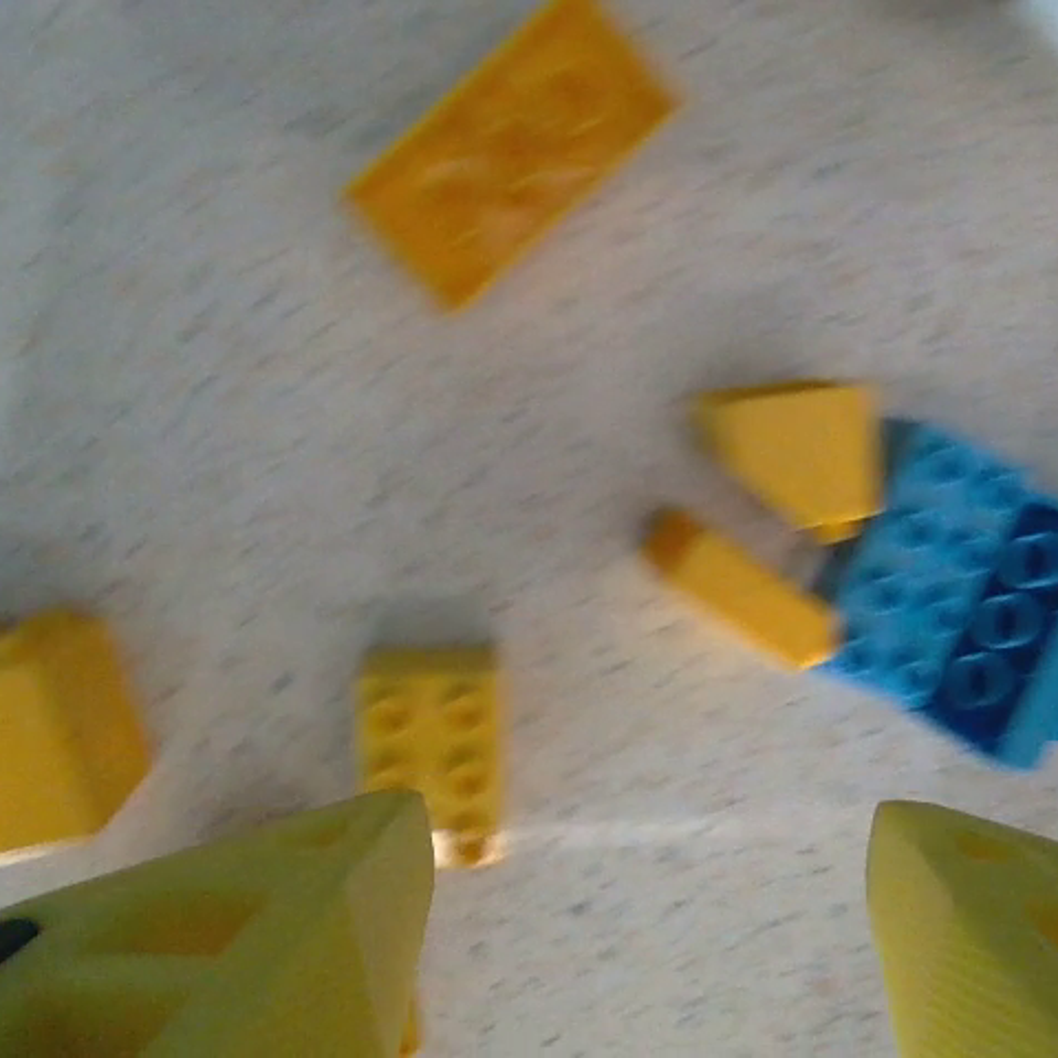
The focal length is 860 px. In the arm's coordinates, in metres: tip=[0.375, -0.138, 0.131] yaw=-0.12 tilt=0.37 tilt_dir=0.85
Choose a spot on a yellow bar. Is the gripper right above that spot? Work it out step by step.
Yellow bar: pixel (739, 585)
Where the gripper would land: (548, 587)
Gap right in the image ≈ 0.037 m
Gap up in the image ≈ 0.007 m
Image right, in the arm's axes = (cos(yaw), sin(yaw)) = (cos(-0.12), sin(-0.12)) = (0.993, -0.120)
Image up, in the arm's axes = (-sin(yaw), cos(yaw)) = (0.120, 0.993)
Move = gap right × image right + gap up × image up = 0.037 × (0.993, -0.120) + 0.007 × (0.120, 0.993) = (0.038, 0.003) m
Target = tip + move = (0.375, -0.138) + (0.038, 0.003) = (0.413, -0.135) m
Distance to move = √(0.038² + 0.003²) = 0.038 m
Lined up (within 0.02 m)? 0.038 ≥ 0.02, so no
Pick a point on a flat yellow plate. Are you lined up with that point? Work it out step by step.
Flat yellow plate: pixel (510, 146)
Where the gripper would land: (548, 587)
Gap right in the image ≈ -0.008 m
Gap up in the image ≈ 0.095 m
Image right, in the arm's axes = (cos(yaw), sin(yaw)) = (cos(-0.12), sin(-0.12)) = (0.993, -0.120)
Image up, in the arm's axes = (-sin(yaw), cos(yaw)) = (0.120, 0.993)
Move = gap right × image right + gap up × image up = -0.008 × (0.993, -0.120) + 0.095 × (0.120, 0.993) = (0.003, 0.095) m
Target = tip + move = (0.375, -0.138) + (0.003, 0.095) = (0.378, -0.043) m
Distance to move = √(0.003² + 0.095²) = 0.095 m
Lined up (within 0.02 m)? 0.095 ≥ 0.02, so no
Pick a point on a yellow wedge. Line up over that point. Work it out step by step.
Yellow wedge: pixel (796, 452)
Where the gripper would land: (548, 587)
Gap right in the image ≈ 0.049 m
Gap up in the image ≈ 0.034 m
Image right, in the arm's axes = (cos(yaw), sin(yaw)) = (cos(-0.12), sin(-0.12)) = (0.993, -0.120)
Image up, in the arm's axes = (-sin(yaw), cos(yaw)) = (0.120, 0.993)
Move = gap right × image right + gap up × image up = 0.049 × (0.993, -0.120) + 0.034 × (0.120, 0.993) = (0.053, 0.028) m
Target = tip + move = (0.375, -0.138) + (0.053, 0.028) = (0.428, -0.110) m
Distance to move = √(0.053² + 0.028²) = 0.060 m
Lined up before the move (within 0.02 m)? 0.060 ≥ 0.02, so no
